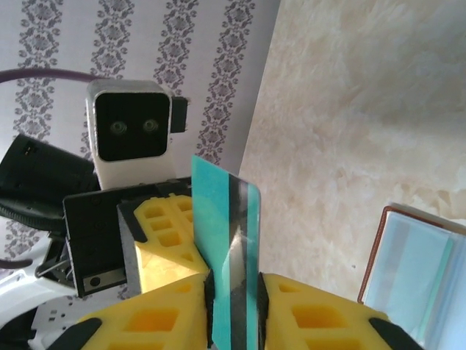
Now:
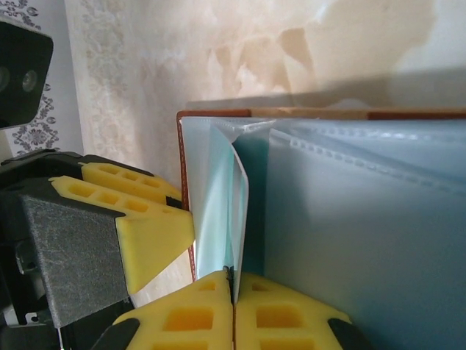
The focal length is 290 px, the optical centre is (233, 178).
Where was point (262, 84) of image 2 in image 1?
[425, 204]
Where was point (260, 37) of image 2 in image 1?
[428, 187]
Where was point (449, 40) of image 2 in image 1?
out of view
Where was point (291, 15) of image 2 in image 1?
[444, 186]
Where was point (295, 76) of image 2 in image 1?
[442, 206]
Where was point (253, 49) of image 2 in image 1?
[423, 190]
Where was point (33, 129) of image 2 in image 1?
hidden
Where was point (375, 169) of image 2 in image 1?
out of view
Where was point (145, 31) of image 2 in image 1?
[349, 157]
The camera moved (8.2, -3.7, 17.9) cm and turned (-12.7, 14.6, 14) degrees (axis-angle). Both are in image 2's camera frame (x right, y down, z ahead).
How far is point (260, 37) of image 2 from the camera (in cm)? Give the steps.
Same point in image 1: (428, 187)
Lens distortion: small
With the camera's turn undone = (428, 187) rotated by (12.7, -14.6, -14) degrees = (329, 90)
Parallax in x = 329 − 260 = 69 px
Pixels from centre = 329 − 233 = 96 px
Depth = (focal length × move right − pixels from centre × move ahead) ÷ parallax = (290 × 8.2 − 96 × 17.9) ÷ 69 = (2378 − 1718.4) ÷ 69 = 659.6 ÷ 69 = 9.6 cm
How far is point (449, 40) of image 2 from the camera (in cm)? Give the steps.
Same point in image 1: out of view, so can't triangulate
Depth by eye ≈ 5.0 cm
